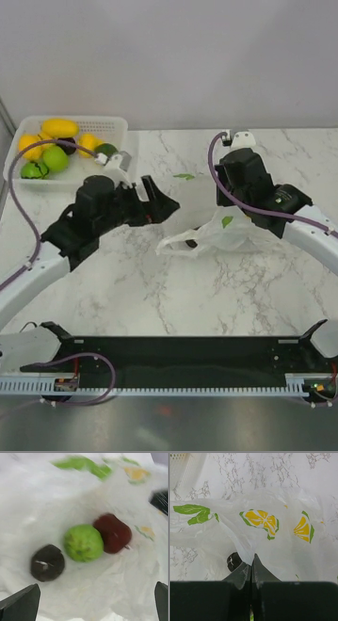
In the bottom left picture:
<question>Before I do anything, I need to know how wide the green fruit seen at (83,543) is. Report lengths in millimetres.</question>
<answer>71 millimetres</answer>
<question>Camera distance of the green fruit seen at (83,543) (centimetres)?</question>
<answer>36.5 centimetres</answer>
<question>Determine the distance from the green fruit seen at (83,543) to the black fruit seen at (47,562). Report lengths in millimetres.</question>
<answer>75 millimetres</answer>
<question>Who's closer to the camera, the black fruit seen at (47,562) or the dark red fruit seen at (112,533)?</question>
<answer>the black fruit</answer>
